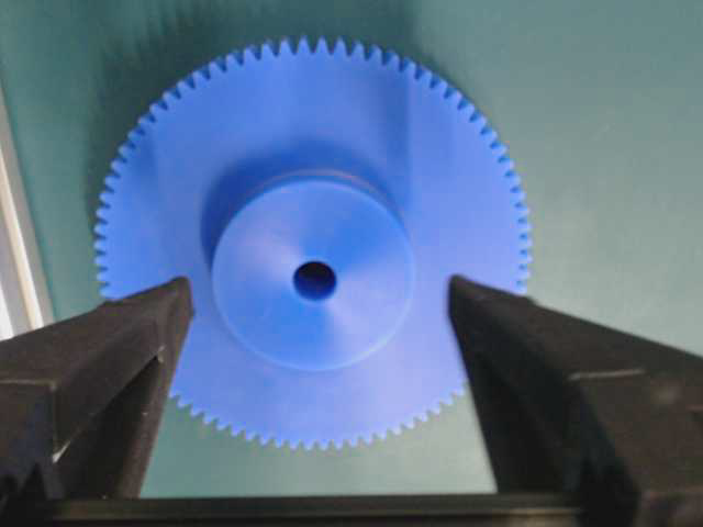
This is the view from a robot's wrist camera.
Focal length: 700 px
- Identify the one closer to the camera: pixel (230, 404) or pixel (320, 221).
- pixel (320, 221)
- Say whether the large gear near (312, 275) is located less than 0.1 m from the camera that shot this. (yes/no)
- no
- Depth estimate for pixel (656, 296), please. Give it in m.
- 0.224 m
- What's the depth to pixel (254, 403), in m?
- 0.219 m
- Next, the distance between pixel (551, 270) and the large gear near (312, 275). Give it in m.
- 0.076 m
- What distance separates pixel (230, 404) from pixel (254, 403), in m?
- 0.008 m
